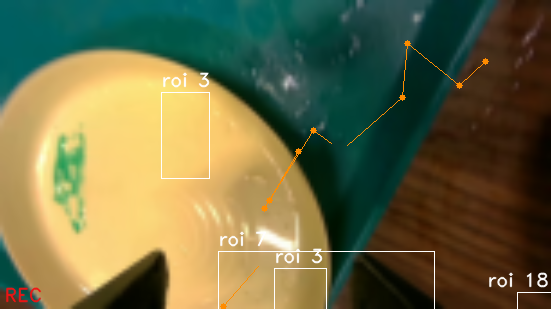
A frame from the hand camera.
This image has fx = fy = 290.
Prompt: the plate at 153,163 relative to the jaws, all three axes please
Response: 6 centimeters left, 1 centimeter up, 7 centimeters forward.

